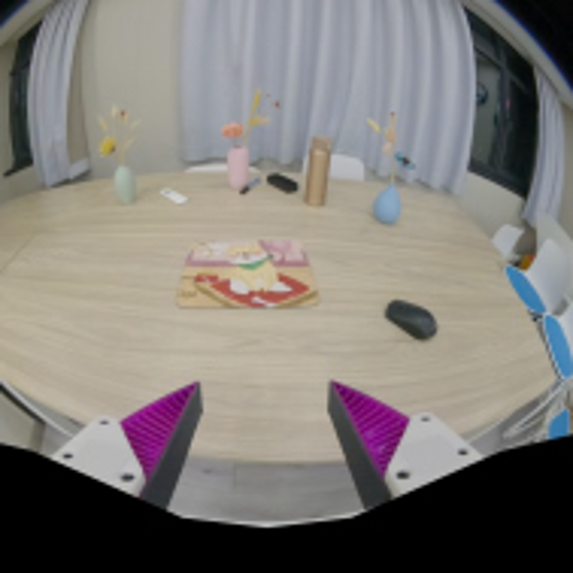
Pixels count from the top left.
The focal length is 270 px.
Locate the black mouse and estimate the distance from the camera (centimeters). (410, 319), 43.6 centimetres
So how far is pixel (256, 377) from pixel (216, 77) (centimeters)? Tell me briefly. approx 137.8 centimetres
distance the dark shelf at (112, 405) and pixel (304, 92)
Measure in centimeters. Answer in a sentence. I can't find the dark shelf in this picture.
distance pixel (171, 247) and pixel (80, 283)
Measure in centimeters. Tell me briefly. Estimated: 23.4 centimetres.
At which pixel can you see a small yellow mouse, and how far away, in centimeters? I don't see the small yellow mouse anywhere in the frame.
